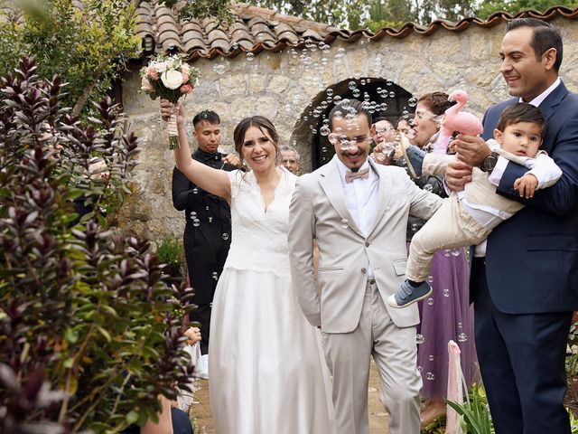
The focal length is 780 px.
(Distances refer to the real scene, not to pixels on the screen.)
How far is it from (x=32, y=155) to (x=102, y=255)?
319 mm

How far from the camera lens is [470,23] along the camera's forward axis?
28.9ft

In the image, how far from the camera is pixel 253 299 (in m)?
4.62

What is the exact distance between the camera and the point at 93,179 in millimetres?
2377

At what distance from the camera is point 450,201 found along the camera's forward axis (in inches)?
138

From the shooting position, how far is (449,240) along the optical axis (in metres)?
3.45

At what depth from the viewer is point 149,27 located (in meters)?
12.2

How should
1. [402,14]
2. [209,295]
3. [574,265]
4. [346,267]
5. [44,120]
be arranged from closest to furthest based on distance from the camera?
[44,120], [574,265], [346,267], [209,295], [402,14]

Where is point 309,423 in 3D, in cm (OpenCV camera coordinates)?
(12, 118, 448)

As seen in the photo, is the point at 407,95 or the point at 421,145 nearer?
the point at 421,145

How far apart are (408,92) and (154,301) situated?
8.50 meters

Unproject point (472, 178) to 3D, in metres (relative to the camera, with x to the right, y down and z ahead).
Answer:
(0.80, -0.17, 3.41)

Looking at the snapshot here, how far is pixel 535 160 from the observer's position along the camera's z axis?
3.18 m

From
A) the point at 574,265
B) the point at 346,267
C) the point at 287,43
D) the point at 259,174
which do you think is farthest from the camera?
the point at 287,43

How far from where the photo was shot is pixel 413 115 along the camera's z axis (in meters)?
9.66

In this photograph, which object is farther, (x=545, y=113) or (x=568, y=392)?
(x=568, y=392)

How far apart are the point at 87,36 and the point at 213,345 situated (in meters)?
5.20

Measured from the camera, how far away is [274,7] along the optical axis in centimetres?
2934

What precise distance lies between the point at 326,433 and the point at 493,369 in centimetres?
135

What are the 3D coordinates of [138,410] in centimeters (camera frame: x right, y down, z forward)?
(-35, 45, 184)

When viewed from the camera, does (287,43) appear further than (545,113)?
Yes

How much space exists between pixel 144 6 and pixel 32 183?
12359 mm

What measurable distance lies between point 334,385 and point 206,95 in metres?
7.31
